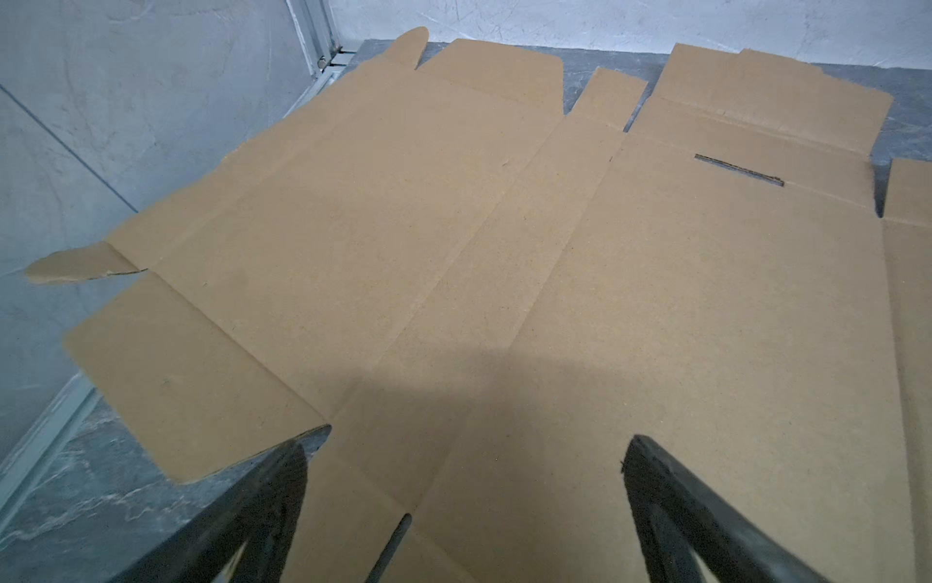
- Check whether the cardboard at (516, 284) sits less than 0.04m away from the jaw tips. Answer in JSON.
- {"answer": false}
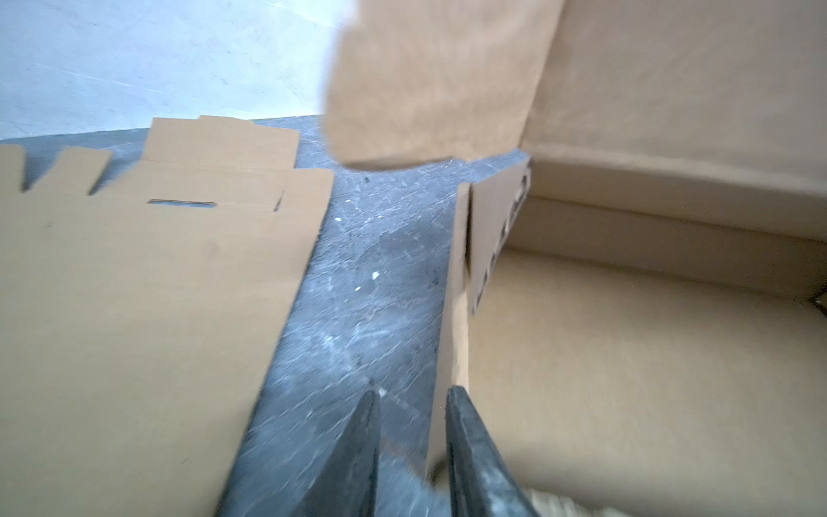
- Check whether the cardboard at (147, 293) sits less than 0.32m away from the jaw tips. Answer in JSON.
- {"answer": true}
